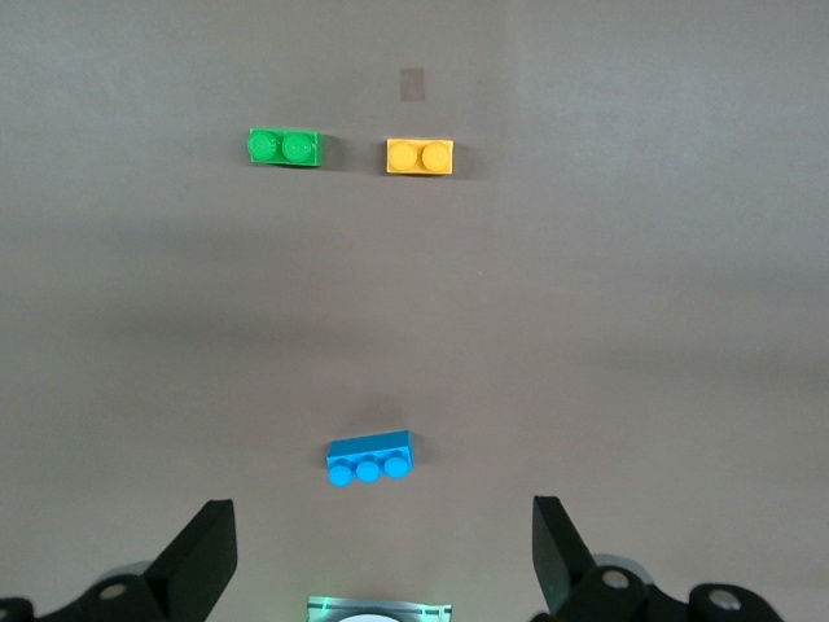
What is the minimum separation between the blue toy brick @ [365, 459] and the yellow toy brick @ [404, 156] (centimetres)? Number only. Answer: 29.2
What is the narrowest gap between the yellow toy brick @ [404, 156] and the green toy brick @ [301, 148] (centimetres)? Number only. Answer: 6.1
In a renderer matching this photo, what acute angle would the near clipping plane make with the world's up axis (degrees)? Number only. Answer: 74
